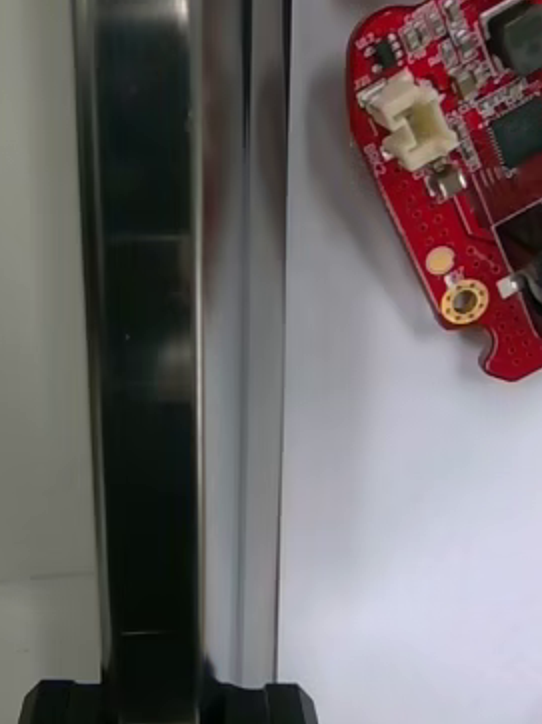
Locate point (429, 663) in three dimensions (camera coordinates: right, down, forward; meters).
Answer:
(0.024, 0.046, 0.127)

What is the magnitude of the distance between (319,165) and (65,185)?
32mm

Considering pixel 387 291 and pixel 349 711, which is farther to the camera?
pixel 349 711

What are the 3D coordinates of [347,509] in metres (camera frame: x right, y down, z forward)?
(0.011, 0.021, 0.116)

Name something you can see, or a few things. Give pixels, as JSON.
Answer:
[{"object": "shiny rectangular metal tray", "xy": [139, 185]}]

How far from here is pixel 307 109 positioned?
98 millimetres

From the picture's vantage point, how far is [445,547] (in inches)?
4.74

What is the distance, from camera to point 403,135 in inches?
3.40

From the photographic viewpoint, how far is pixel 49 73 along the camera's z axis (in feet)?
0.301

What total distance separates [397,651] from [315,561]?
21 mm

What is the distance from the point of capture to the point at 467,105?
0.089 meters

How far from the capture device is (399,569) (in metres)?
0.121

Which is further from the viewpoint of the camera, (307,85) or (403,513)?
(403,513)

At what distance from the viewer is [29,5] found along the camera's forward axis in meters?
0.089

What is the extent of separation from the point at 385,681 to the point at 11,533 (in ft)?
0.204

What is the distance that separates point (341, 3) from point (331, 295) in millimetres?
36

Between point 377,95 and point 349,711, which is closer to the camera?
point 377,95

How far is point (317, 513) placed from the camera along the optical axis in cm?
11.6
